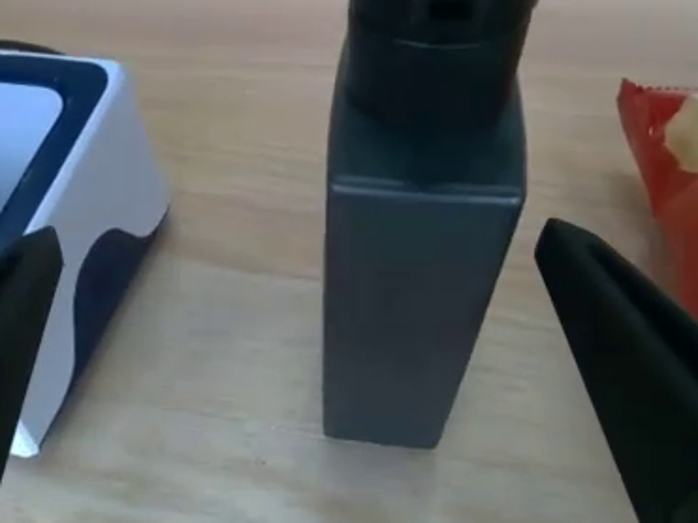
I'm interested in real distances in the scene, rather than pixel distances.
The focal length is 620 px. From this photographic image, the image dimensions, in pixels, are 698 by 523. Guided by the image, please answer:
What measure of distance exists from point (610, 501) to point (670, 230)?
0.314ft

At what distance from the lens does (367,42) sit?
10.1cm

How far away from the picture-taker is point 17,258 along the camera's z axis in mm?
100

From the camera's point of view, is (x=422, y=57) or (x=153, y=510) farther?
(x=153, y=510)

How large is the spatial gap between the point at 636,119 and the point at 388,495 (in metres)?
0.17

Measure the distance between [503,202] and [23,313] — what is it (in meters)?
0.08

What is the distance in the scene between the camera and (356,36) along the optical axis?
103 millimetres

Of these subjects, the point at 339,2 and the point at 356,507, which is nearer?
the point at 356,507

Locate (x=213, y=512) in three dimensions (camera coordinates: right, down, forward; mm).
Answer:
(-37, 69, 164)

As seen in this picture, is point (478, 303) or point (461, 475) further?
point (461, 475)

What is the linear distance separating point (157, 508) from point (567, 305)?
0.387 feet

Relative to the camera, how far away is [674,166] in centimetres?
23.3

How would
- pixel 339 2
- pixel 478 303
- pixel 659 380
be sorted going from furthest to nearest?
pixel 339 2 > pixel 478 303 > pixel 659 380

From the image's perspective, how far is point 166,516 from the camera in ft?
0.53

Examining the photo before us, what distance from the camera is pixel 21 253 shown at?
101 mm

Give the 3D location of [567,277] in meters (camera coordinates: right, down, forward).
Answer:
(0.039, 0.003, 0.119)

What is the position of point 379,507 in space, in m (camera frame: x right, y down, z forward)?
(0.008, 0.068, 0.172)

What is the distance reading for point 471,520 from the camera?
0.568ft

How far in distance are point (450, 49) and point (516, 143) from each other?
2.2cm

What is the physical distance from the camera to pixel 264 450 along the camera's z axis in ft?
0.58

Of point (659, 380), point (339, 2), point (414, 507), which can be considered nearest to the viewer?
point (659, 380)

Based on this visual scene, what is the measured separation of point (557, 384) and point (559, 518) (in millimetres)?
44

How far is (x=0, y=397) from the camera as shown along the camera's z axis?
0.08 metres
